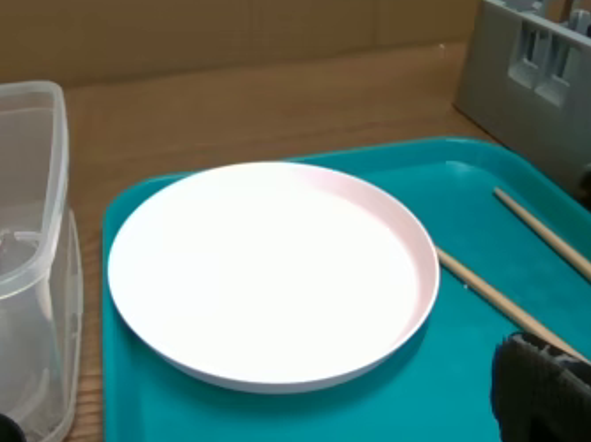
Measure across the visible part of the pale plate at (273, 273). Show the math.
Actual size ≈ 17.9 cm
Edges: (108, 277), (437, 277)
Size in the image = 437 - 108 = 329 px
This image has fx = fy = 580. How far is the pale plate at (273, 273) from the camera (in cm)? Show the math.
Distance = focal length × actual size / size in the image = 580 × 17.9 / 329 = 31.6 cm
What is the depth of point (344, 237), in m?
0.36
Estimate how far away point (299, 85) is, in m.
0.58
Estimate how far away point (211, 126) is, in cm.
51.4
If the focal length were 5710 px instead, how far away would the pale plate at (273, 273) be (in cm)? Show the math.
Distance = focal length × actual size / size in the image = 5710 × 17.9 / 329 = 310.7 cm
